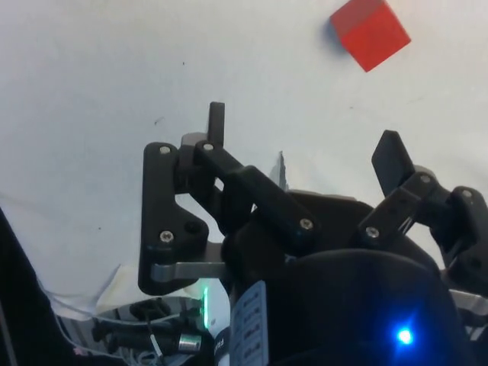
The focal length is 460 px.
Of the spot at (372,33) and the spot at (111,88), the spot at (372,33) is higher.
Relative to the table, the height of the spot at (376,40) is 51 mm.
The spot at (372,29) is 51 mm above the table.
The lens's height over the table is 449 mm.
